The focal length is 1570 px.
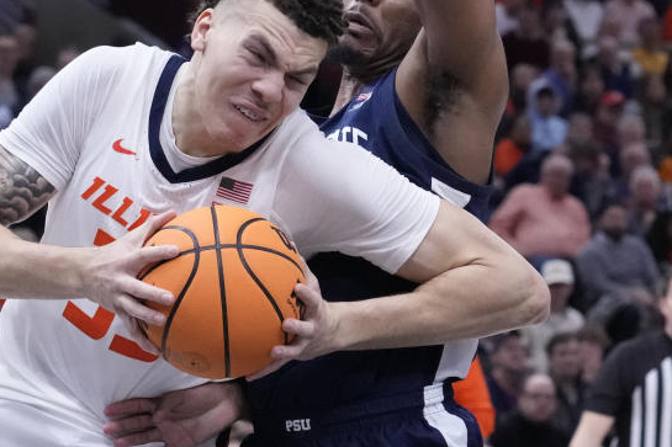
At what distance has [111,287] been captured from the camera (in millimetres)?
3056

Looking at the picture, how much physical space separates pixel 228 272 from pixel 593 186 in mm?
9907

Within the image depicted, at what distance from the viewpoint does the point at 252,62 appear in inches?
135

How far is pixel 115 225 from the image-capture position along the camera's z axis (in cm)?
352

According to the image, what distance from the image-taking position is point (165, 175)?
353 cm

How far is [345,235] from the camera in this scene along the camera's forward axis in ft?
11.6

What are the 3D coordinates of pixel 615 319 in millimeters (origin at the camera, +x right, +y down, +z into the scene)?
(1963, 674, 11003)

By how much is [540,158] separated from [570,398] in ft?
10.5

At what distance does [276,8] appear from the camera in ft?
11.4

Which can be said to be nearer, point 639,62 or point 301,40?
point 301,40

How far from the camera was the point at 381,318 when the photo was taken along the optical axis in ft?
11.1

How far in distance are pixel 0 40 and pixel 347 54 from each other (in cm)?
794

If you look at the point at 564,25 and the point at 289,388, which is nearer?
the point at 289,388

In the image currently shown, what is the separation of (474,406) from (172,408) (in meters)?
1.86

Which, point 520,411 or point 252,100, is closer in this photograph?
point 252,100

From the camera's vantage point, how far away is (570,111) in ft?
46.9

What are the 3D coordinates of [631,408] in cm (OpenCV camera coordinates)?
(133, 83, 705)

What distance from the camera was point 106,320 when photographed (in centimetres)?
350

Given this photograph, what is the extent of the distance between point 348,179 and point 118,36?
10.9 metres

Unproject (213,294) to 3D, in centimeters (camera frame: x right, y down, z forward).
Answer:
(-24, 14, 307)

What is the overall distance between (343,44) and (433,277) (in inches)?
33.1

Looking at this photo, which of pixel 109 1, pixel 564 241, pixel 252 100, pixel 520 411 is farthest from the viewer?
pixel 109 1

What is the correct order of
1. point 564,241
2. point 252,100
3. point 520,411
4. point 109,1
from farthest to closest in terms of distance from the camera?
point 109,1
point 564,241
point 520,411
point 252,100
